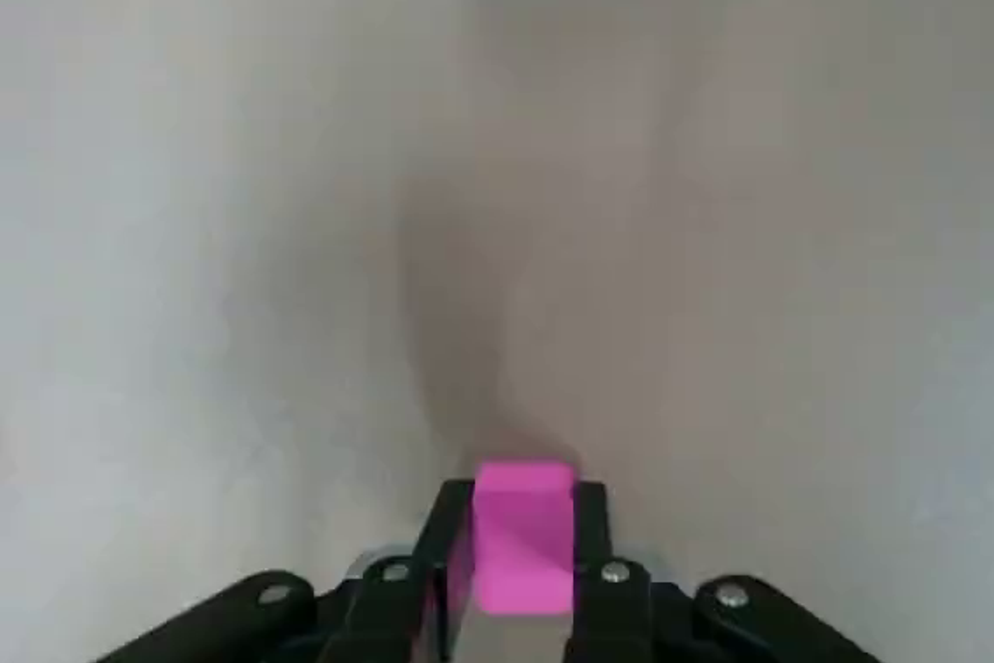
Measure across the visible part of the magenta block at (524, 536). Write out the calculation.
True size: about 3.3 cm
Edge pixels: (524, 462), (524, 614)
Size in pixels = 614 - 462 = 152 px
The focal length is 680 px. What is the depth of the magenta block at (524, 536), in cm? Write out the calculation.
Distance = focal length * true size / size in pixels = 680 * 3.3 / 152 = 14.8 cm
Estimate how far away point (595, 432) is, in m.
0.16
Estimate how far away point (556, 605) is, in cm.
14.9
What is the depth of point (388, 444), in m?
0.16
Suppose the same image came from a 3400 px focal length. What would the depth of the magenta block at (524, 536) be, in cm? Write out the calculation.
Distance = focal length * true size / size in pixels = 3400 * 3.3 / 152 = 73.8 cm
